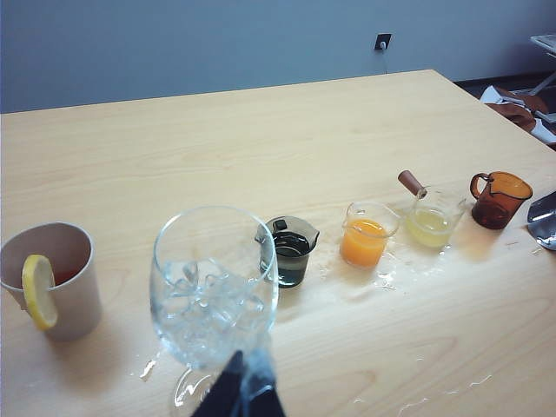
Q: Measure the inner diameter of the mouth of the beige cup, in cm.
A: About 7.0 cm.
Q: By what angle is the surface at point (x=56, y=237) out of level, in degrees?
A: About 75 degrees.
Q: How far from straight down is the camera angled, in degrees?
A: About 48 degrees.
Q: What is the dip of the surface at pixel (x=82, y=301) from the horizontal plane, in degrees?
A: About 83 degrees.
